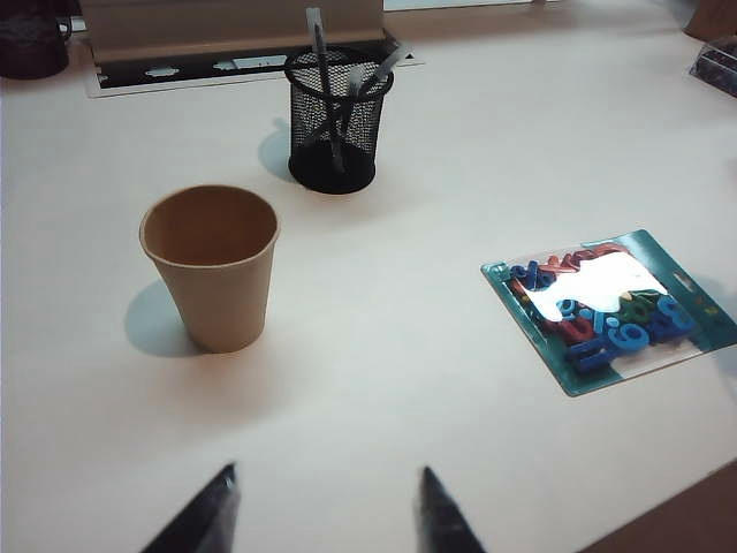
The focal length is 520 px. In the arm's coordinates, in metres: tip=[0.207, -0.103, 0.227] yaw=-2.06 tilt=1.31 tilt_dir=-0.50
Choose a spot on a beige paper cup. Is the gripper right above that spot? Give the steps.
Beige paper cup: at (209, 236)
Going straight down, the gripper lands: below the picture
Error right in the picture ≈ -0.097 m
Error up in the picture ≈ 0.224 m
Picture right, in the arm's axes = (cos(yaw), sin(yaw)) = (cos(-2.06), sin(-2.06)) = (-0.470, -0.883)
Picture up, in the arm's axes = (-sin(yaw), cos(yaw)) = (0.883, -0.470)
Move = error right · picture right + error up · picture up = -0.097 · (-0.470, -0.883) + 0.224 · (0.883, -0.470) = (0.243, -0.020) m
Target = tip + move = (0.207, -0.103) + (0.243, -0.020) = (0.450, -0.123) m
Length of the move = √(0.243² + (-0.020)²) = 0.244 m
Lined up (within 0.02 m)? 0.244 ≥ 0.02, so no
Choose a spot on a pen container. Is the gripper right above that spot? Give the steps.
Pen container: at (349, 126)
Going straight down, the gripper lands: below the picture
Error right in the picture ≈ -0.012 m
Error up in the picture ≈ 0.357 m
Picture right, in the arm's axes = (cos(yaw), sin(yaw)) = (cos(-2.06), sin(-2.06)) = (-0.470, -0.883)
Picture up, in the arm's axes = (-sin(yaw), cos(yaw)) = (0.883, -0.470)
Move = error right · picture right + error up · picture up = -0.012 · (-0.470, -0.883) + 0.357 · (0.883, -0.470) = (0.321, -0.157) m
Target = tip + move = (0.207, -0.103) + (0.321, -0.157) = (0.528, -0.260) m
Length of the move = √(0.321² + (-0.157)²) = 0.357 m
Lined up (within 0.02 m)? 0.357 ≥ 0.02, so no
